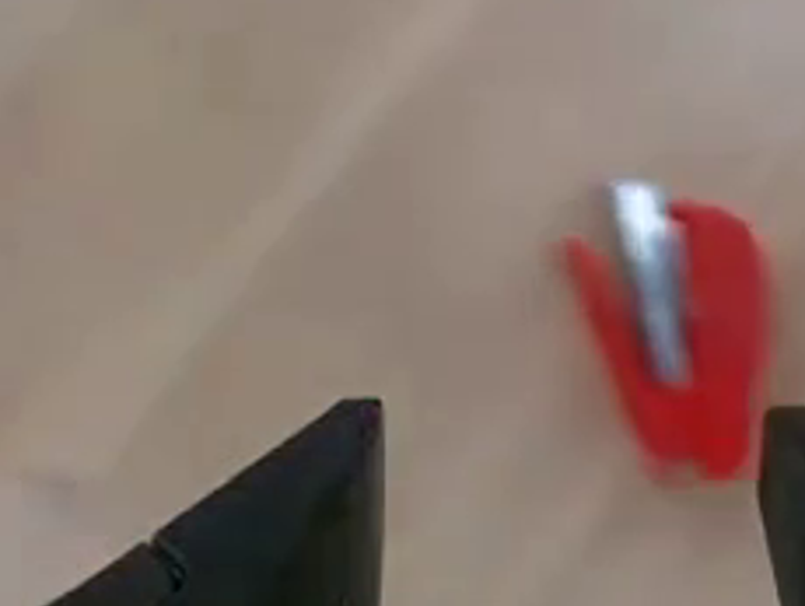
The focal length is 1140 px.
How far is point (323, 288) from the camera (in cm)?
16.8
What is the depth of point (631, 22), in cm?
17.1
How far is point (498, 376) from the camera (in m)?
0.17
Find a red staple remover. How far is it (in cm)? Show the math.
Location: (677, 327)
Edges: (635, 184), (745, 472)
Size in the image = √((745 − 635)² + (472 − 184)²) = 308 px
Real size ≈ 4.4 cm
Depth = focal length × real size ÷ size in the image = 1140 × 4.4 ÷ 308 = 16.3 cm
